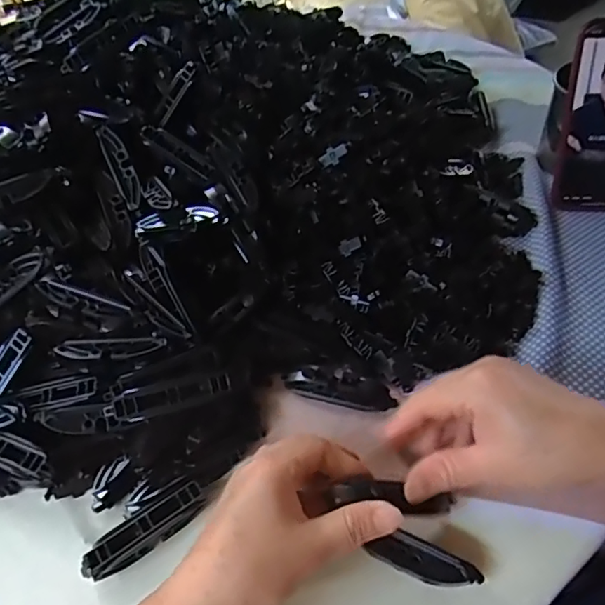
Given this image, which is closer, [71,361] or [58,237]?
[71,361]

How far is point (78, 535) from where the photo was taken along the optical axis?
33.6 cm

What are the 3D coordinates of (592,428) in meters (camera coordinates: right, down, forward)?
(0.141, 0.061, 0.264)

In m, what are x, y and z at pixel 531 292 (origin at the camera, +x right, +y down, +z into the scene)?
(0.182, -0.008, 0.433)

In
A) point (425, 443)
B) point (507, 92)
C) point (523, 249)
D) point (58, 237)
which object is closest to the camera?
point (425, 443)

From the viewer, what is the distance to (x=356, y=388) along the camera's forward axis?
37.8cm

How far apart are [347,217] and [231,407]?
17.6cm

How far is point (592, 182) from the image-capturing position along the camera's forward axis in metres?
0.509

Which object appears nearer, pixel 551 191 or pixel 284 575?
pixel 284 575

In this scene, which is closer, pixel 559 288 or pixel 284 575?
pixel 284 575

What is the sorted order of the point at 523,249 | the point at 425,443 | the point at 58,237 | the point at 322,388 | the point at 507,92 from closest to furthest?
the point at 425,443 → the point at 322,388 → the point at 58,237 → the point at 523,249 → the point at 507,92

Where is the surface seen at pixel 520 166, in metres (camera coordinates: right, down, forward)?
(0.226, -0.141, 0.565)

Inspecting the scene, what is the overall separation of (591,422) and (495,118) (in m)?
0.474

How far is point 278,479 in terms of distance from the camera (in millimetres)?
279

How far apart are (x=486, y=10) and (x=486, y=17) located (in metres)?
0.026

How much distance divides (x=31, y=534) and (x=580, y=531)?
1.087 ft

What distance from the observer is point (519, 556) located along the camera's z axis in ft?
1.007

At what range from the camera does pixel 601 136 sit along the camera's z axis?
18.99 inches

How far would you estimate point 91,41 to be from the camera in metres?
0.482

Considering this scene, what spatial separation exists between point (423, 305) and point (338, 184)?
0.402ft

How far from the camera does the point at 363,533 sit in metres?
0.275

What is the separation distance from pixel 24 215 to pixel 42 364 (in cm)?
12.8

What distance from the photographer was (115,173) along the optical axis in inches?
17.71
